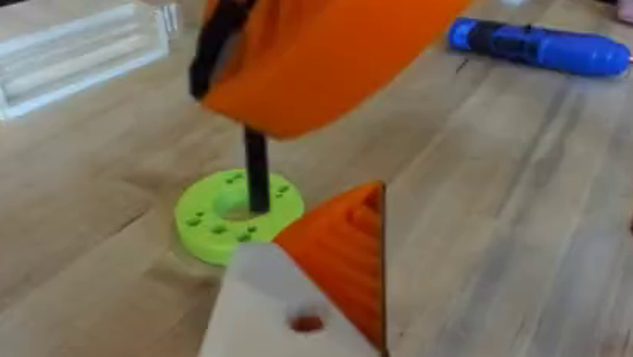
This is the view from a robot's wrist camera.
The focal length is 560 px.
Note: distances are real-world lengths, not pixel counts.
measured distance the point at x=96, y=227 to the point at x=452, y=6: 38.4 cm
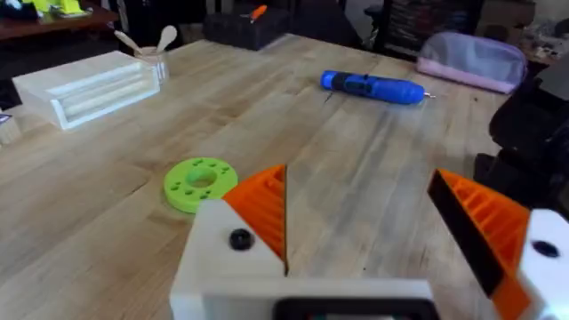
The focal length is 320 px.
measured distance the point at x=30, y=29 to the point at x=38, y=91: 101.6 cm
